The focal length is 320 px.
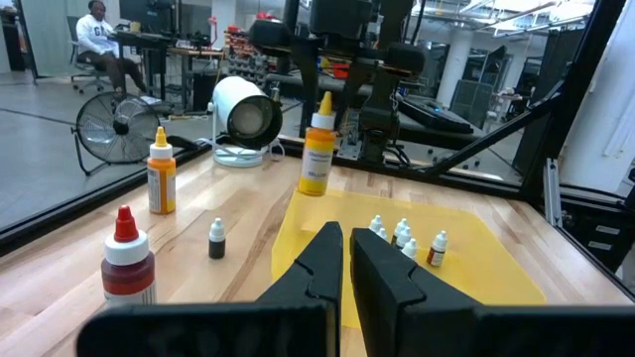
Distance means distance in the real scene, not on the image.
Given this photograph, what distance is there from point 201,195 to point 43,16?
14.754 ft

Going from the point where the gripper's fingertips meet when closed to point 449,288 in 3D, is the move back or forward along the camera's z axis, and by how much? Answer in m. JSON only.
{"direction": "back", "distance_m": 0.047}

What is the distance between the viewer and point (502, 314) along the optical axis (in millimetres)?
35

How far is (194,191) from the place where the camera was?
543mm

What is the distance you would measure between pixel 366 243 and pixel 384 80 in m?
0.66

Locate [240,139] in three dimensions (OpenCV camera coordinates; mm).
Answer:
(-167, -89, 674)

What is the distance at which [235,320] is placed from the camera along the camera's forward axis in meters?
0.03

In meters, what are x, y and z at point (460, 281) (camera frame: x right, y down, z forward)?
(0.183, 0.130, 0.416)

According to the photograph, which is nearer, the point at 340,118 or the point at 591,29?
the point at 340,118

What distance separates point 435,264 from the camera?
1.418 feet

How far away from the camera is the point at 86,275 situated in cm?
34.5

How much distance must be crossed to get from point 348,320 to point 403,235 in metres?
0.14

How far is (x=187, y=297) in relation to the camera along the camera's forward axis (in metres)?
0.34

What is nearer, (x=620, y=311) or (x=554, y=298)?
(x=620, y=311)

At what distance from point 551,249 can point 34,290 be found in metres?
0.71

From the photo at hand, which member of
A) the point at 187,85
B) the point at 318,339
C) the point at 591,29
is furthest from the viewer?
the point at 187,85

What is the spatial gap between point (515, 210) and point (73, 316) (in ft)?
2.41

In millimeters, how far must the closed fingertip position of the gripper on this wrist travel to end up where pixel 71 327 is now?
316

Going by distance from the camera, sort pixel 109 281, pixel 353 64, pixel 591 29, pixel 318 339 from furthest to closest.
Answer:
pixel 591 29
pixel 353 64
pixel 109 281
pixel 318 339

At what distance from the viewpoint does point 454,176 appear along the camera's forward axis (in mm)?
757

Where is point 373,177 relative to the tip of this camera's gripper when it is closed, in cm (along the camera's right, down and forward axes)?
(10.8, -2.9, 60.6)

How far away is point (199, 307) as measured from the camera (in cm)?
3.3

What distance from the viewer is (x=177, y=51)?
11.114 ft

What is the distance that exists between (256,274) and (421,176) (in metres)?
0.49

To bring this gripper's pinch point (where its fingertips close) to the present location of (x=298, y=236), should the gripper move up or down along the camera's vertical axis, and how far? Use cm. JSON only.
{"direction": "down", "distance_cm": 5.8}

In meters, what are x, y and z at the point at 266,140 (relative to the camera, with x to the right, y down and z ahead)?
(-0.117, -0.090, 0.698)
